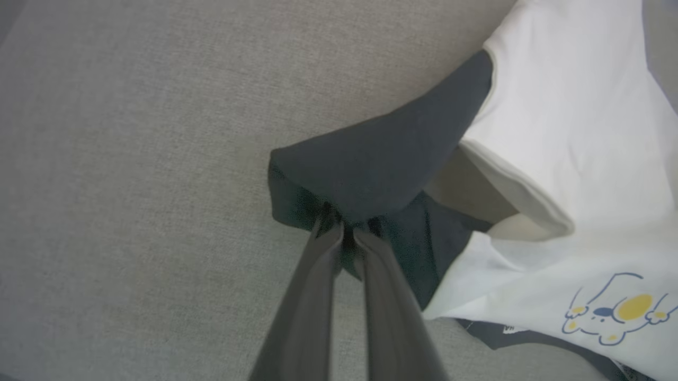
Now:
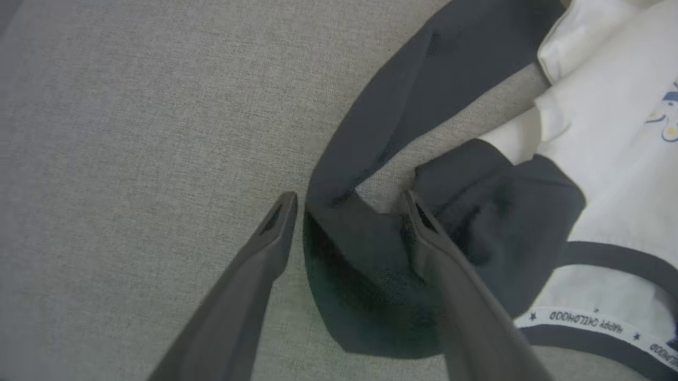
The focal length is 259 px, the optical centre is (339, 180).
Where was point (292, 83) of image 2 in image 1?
[316, 129]
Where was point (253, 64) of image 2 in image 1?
[281, 107]
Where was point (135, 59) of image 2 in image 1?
[163, 92]
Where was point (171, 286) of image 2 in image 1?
[207, 307]
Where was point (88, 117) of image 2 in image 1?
[117, 148]
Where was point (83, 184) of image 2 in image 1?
[117, 215]
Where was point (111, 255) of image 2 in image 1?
[148, 280]
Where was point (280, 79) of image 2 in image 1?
[306, 124]
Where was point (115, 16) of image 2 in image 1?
[138, 42]
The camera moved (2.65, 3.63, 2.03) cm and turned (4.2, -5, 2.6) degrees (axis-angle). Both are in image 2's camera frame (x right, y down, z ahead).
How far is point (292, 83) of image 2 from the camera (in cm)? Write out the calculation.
In image 1: (316, 129)
Lens distortion: small
With the camera's turn undone = (316, 129) rotated by (-4.2, 5, -2.6) degrees = (337, 149)
Shift in y = 149 - 83 = 66 px
Pixels from centre = 149 - 180 = -31 px
Depth = (focal length * move down - pixels from centre * move ahead) / shift = (259 * 3.63 - (-31) * 2.03) / 66 = (940.17 - (-62.93)) / 66 = 1003.1 / 66 = 15.2 cm
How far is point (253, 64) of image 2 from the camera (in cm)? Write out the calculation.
In image 1: (281, 107)
Lens distortion: small
With the camera's turn undone = (281, 107) rotated by (-4.2, 5, -2.6) degrees = (302, 130)
Shift in y = 130 - 64 = 66 px
Pixels from centre = 130 - 180 = -50 px
Depth = (focal length * move down - pixels from centre * move ahead) / shift = (259 * 3.63 - (-50) * 2.03) / 66 = (940.17 - (-101.5)) / 66 = 1041.67 / 66 = 15.8 cm
